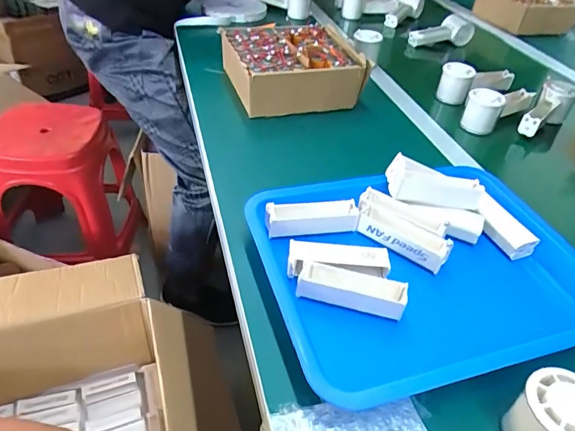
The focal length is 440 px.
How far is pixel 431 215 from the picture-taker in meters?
0.50

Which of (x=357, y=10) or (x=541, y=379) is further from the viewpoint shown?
(x=357, y=10)

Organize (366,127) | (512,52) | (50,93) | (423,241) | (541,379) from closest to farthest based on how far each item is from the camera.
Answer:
1. (541,379)
2. (423,241)
3. (366,127)
4. (512,52)
5. (50,93)

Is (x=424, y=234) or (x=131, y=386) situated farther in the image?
(x=131, y=386)

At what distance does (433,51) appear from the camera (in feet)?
3.78

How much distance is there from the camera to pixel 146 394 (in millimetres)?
906

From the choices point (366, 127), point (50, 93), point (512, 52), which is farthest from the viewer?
point (50, 93)

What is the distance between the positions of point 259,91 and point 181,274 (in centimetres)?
73.0

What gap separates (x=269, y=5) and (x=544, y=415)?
1.23m

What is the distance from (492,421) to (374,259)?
171 mm

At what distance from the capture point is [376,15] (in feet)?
4.23

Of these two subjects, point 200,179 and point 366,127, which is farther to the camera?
point 200,179

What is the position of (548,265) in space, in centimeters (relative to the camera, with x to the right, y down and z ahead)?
(29.5, 5.6, 49.8)

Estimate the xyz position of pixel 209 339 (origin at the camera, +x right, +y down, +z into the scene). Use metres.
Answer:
(-0.157, 0.249, 0.886)

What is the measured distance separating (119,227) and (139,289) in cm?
76.9

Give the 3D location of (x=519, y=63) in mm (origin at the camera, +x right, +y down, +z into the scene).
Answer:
(641, -420, 1221)

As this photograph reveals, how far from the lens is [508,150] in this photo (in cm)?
78.4

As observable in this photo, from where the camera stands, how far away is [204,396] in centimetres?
89.3

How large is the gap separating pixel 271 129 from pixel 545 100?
0.50 m

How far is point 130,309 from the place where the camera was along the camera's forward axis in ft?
2.64

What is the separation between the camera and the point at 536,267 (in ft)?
1.64

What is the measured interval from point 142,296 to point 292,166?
0.36m

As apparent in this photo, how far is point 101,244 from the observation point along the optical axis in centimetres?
131.3
